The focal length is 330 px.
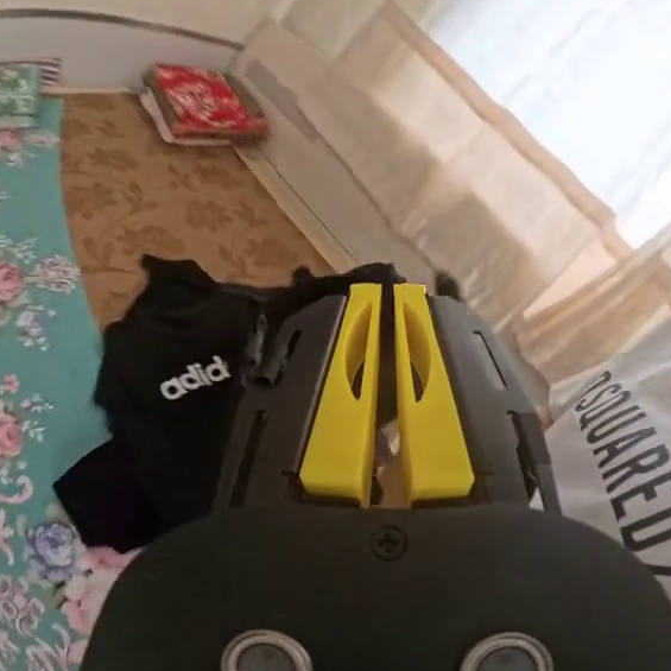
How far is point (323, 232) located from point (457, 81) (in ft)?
2.65

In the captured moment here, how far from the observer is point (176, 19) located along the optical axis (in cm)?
103.8

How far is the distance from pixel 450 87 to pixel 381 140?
345mm

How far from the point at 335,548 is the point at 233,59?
2162 mm

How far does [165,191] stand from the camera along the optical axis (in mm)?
1058

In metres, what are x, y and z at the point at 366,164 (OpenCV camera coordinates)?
(0.108, -0.678, 1.210)

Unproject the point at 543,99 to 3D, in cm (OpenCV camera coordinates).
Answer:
(69.2, -80.3, 79.9)

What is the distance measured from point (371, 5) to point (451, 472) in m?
1.75

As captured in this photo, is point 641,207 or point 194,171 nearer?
point 641,207

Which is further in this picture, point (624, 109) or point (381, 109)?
point (381, 109)

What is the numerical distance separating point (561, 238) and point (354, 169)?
855 millimetres

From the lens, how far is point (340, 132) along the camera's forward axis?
1233 mm

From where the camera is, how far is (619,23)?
0.52m

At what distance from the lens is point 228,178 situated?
1272 millimetres

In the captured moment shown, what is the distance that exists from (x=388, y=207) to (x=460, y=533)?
4.239 ft

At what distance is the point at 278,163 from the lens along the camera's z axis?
4.676 ft

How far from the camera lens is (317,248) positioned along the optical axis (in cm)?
134.0

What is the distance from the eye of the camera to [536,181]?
94.0 centimetres

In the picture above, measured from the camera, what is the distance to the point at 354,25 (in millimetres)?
1077

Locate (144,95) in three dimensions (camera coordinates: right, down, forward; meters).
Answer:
(-0.978, -1.075, 1.204)
